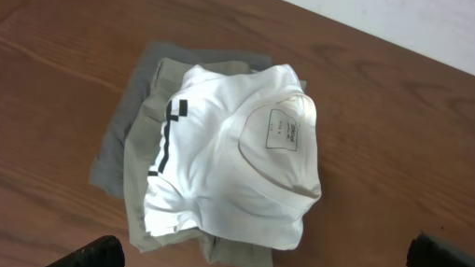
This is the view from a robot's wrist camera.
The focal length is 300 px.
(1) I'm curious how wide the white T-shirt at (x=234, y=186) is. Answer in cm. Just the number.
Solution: 19.0
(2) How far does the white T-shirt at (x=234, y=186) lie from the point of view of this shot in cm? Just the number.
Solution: 36.0
